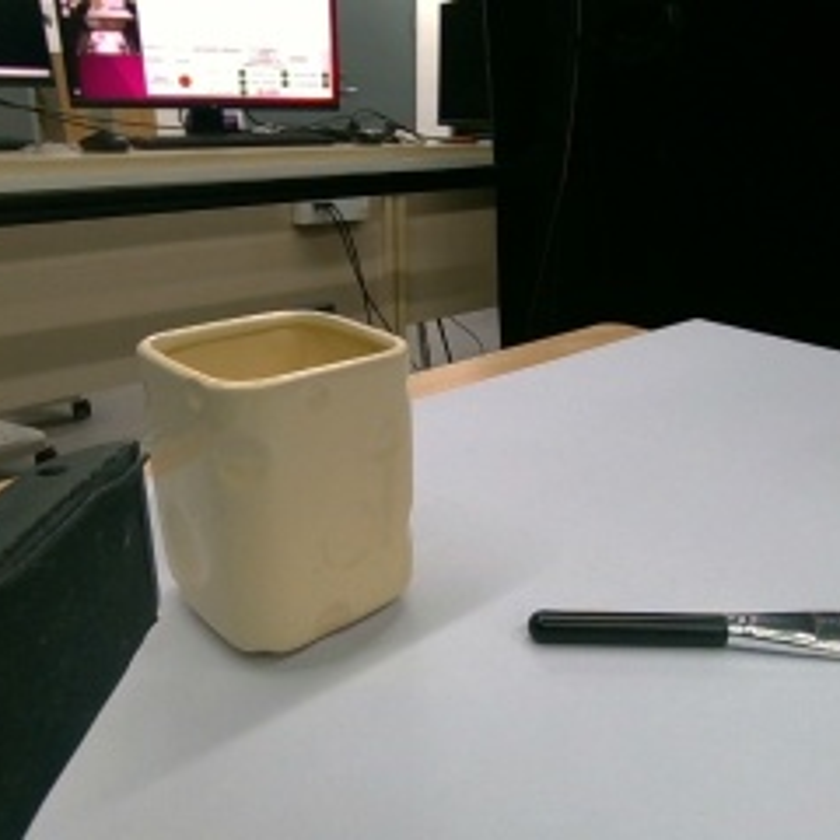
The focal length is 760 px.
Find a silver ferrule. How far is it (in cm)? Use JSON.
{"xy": [810, 635], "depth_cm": 28.9}
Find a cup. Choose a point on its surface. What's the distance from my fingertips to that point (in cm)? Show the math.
Where the fingertips would meet: at (503, 468), depth ~ 11.4 cm
Cup: at (274, 390), depth ~ 23.8 cm
Forward = object depth - fingertip depth = 23.8 - 11.4 = 12.4 cm
Right of the fingertips ~ -6.1 cm
Down from the fingertips ~ -1.6 cm
Distance = sqrt(forward**2 + right**2 + down**2) = sqrt(12.4**2 + (-6.1)**2 + (-1.6)**2) = 13.9 cm
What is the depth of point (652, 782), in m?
0.230
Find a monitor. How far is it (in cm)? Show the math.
Position in the image: (197, 57)
Edge pixels: (64, 66), (337, 66)
Size in pixels = 337 - 64 = 273 px
True size ~ 61.6 cm
Distance from the camera = focal length * true size / size in pixels = 760 * 61.6 / 273 = 171.5 cm
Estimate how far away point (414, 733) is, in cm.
24.9
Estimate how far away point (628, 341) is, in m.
0.673
